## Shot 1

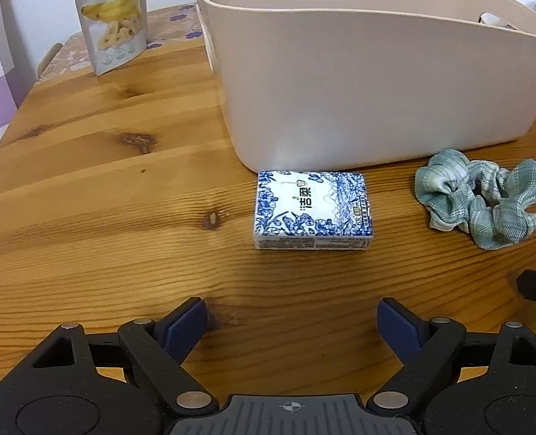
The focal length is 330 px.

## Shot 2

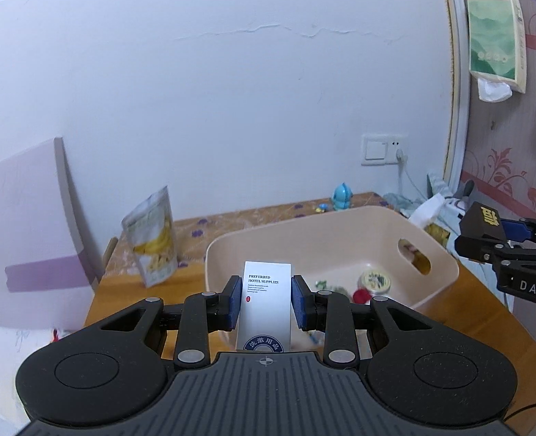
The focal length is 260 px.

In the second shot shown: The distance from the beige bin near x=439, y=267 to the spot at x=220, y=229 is 46.2cm.
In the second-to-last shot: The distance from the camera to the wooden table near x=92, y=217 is 21.0cm.
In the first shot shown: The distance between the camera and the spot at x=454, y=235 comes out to 18.8cm.
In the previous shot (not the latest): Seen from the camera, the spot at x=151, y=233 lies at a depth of 19.9cm.
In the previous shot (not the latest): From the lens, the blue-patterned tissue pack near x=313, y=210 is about 17.8cm away.
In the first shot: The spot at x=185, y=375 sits 7.0cm from the camera.
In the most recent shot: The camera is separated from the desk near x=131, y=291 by 41.4cm.
